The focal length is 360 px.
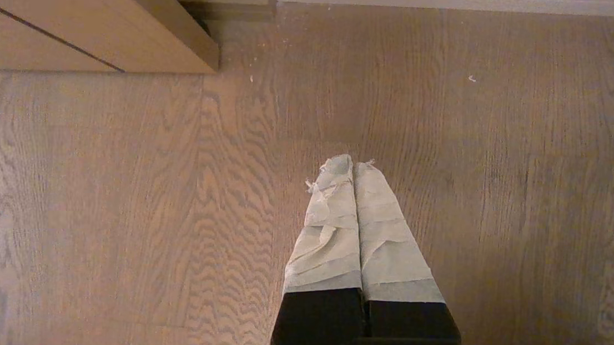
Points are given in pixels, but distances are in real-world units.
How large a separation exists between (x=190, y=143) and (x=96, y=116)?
0.162 metres

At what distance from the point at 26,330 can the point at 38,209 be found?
0.204 m

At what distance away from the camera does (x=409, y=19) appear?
56.1 centimetres

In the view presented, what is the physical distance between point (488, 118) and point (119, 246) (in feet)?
2.027

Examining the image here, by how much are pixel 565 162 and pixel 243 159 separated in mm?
495

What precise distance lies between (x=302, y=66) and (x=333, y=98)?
0.071 metres

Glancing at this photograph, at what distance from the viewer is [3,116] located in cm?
60.5

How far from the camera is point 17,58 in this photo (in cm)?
51.9

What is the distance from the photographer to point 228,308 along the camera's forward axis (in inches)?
22.49

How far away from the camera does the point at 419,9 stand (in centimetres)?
56.0

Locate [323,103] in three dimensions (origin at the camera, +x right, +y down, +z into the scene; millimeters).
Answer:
(26, -107, 568)

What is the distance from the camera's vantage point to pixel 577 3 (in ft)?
1.703

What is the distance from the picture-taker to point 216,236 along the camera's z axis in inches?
22.60

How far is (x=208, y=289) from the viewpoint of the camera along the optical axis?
574 mm

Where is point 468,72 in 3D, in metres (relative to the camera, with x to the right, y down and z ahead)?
(0.248, -0.153, 0.552)

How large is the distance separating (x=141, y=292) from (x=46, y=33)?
0.389 metres

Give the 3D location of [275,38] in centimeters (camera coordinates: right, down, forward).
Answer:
(-4.9, -21.1, 57.6)

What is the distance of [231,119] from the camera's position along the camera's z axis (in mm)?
577
